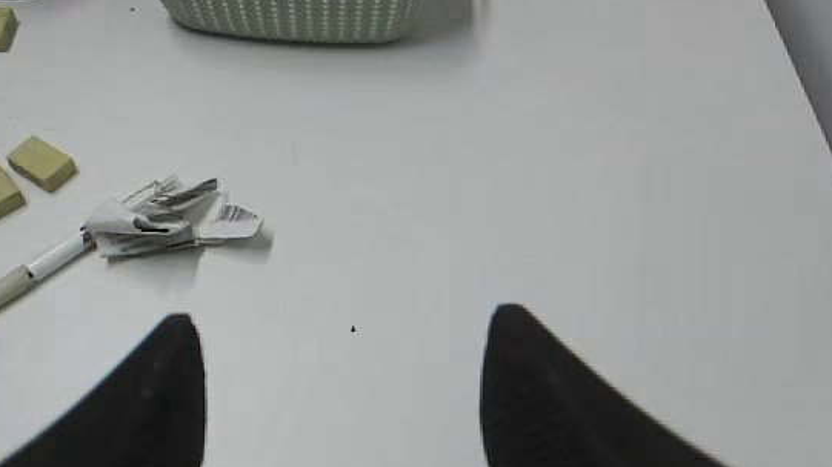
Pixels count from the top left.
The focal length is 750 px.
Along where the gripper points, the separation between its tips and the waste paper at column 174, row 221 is 10.8 inches.
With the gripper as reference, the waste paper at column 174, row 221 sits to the left.
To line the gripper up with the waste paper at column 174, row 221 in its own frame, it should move 3.5 inches to the left and 4.0 inches down.
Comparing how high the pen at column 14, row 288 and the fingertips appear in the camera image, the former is higher.
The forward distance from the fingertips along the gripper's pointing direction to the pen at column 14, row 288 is 9.4 inches.
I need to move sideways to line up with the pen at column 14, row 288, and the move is 6.5 inches to the left.
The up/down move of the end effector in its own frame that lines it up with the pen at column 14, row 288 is 4.8 inches down.
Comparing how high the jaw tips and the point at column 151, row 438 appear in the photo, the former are higher.
